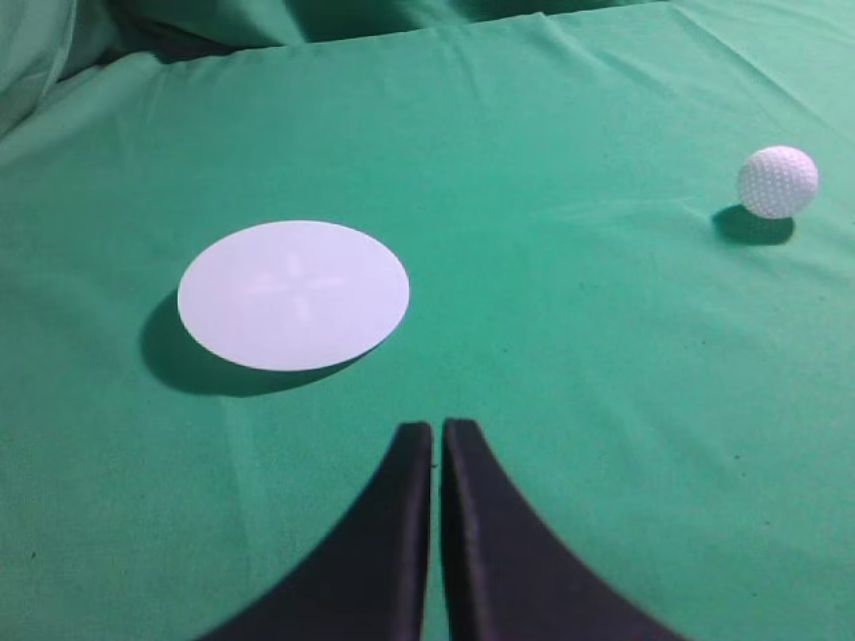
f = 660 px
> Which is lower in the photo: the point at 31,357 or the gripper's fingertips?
the gripper's fingertips
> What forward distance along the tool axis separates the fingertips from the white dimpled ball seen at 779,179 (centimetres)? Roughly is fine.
approximately 25 centimetres
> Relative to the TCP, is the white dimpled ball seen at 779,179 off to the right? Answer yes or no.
yes
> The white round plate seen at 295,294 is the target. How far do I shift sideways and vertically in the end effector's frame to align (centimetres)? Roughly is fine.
left 7 centimetres and down 5 centimetres
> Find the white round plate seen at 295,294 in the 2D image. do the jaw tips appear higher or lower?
lower
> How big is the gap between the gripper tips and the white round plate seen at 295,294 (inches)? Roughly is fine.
approximately 9 inches
